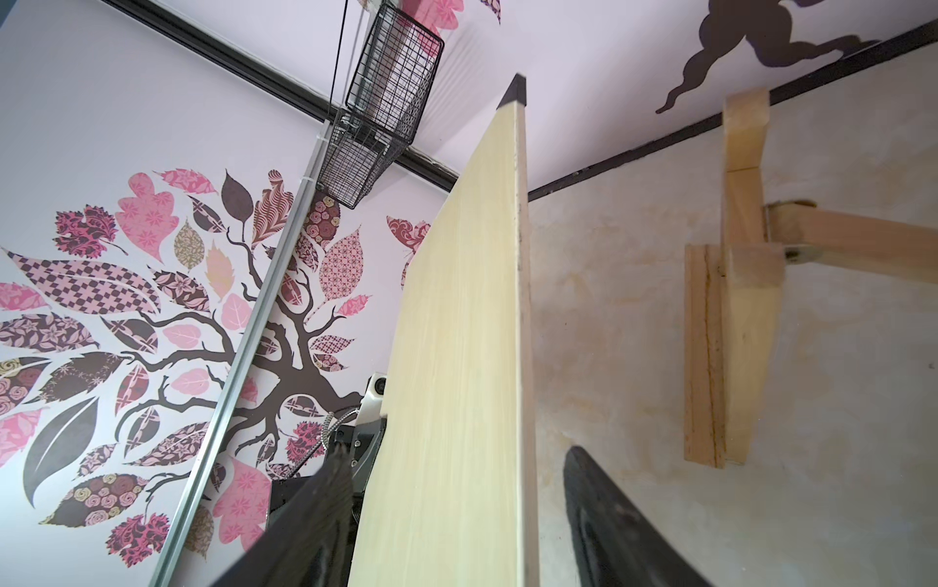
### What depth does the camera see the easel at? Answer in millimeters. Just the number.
143

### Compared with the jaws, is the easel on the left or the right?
right

